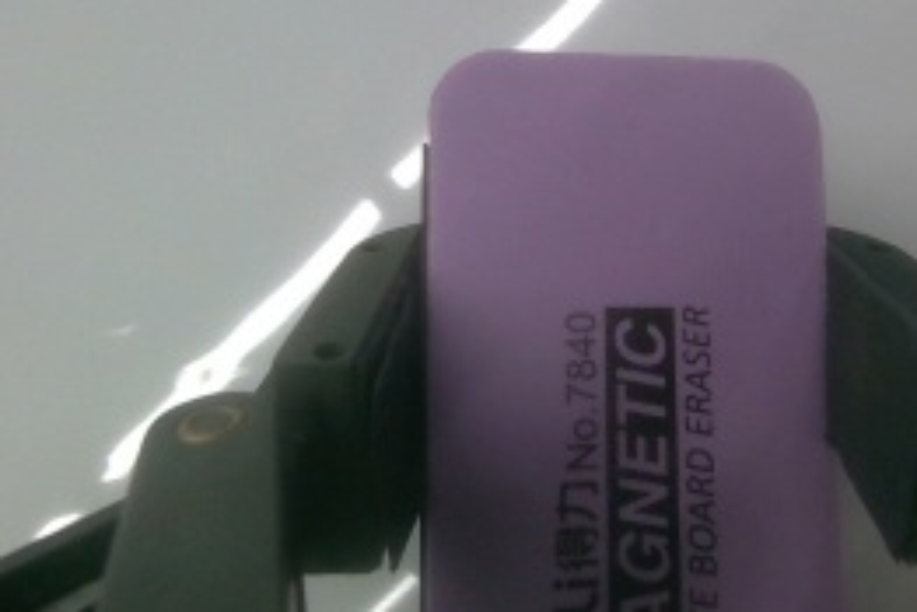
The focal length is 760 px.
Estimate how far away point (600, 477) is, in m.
0.082
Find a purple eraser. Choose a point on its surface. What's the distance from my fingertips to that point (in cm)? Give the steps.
Where the fingertips would meet: at (611, 288), depth: about 11.4 cm
Purple eraser: at (631, 526), depth: about 8.2 cm
Forward = object depth - fingertip depth = 8.2 - 11.4 = -3.2 cm
Right of the fingertips: about 0.0 cm
Down from the fingertips: about 2.4 cm
Total distance = sqrt(forward^2 + right^2 + down^2) = sqrt((-3.2)^2 + 0.0^2 + 2.4^2) = 4.0 cm
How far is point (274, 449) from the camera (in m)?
0.062
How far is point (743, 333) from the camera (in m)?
0.086
